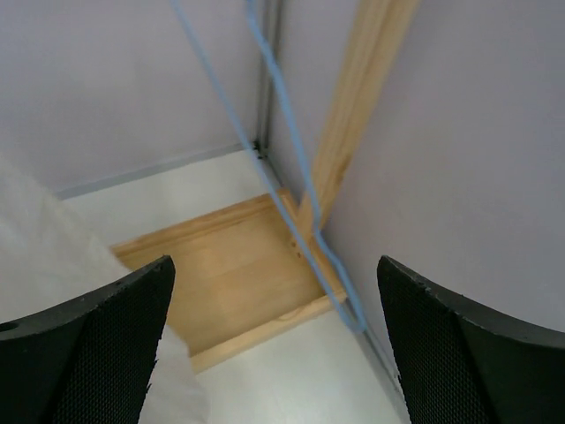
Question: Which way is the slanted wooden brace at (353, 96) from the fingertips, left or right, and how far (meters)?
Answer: right by 0.072 meters

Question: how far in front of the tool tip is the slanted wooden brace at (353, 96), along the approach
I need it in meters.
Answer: 0.214 meters

